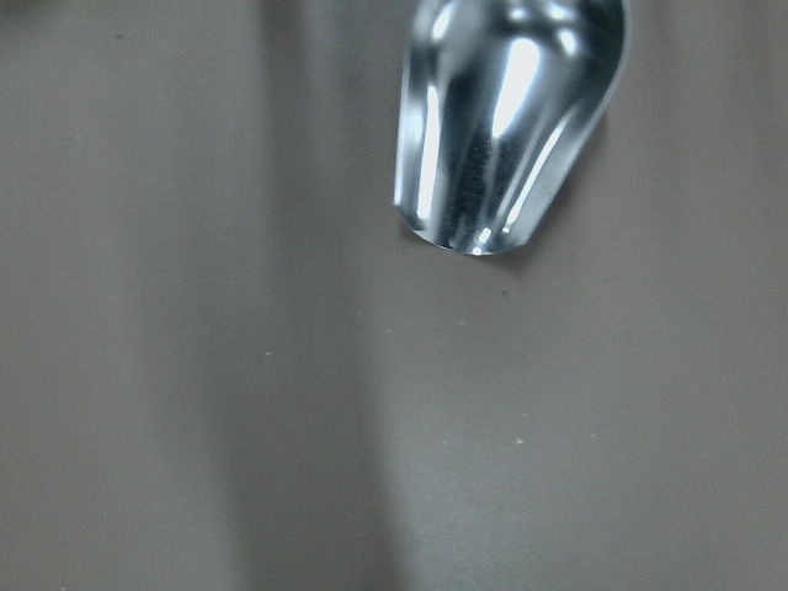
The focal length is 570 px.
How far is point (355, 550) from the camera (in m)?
0.314
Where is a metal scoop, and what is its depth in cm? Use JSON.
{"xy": [510, 80], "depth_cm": 27.2}
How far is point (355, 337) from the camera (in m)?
0.309
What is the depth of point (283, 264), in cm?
31.0
